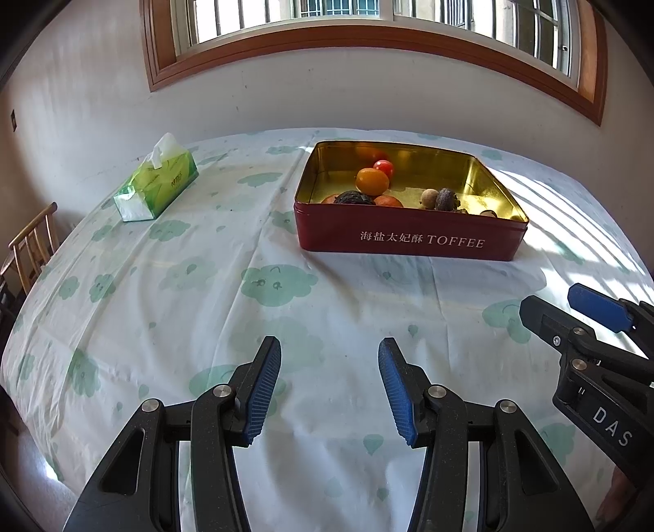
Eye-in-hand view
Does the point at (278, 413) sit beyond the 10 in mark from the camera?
No
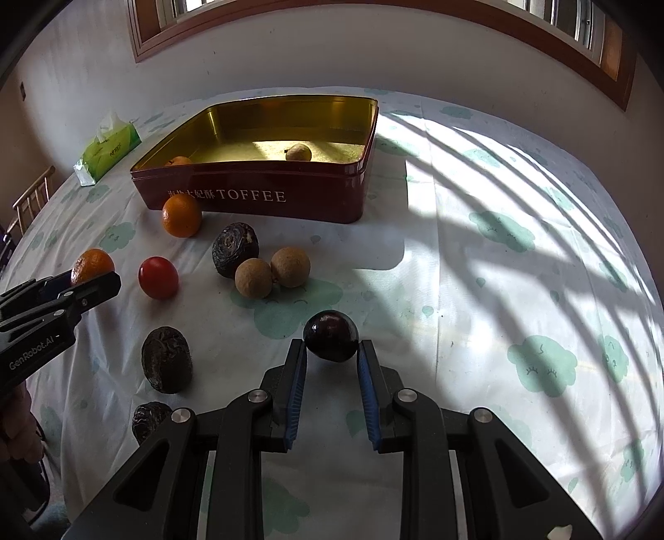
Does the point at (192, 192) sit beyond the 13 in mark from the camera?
No
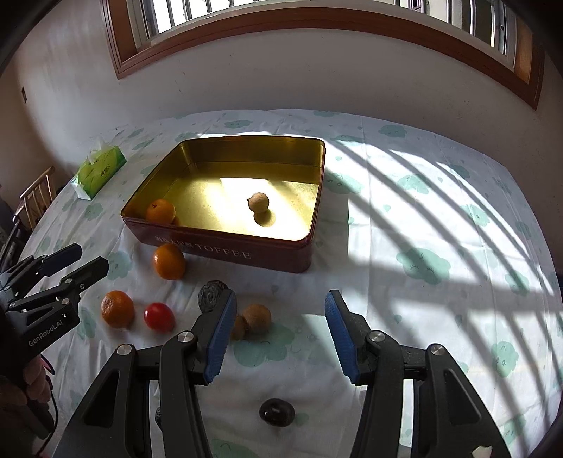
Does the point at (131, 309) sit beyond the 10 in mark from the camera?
No
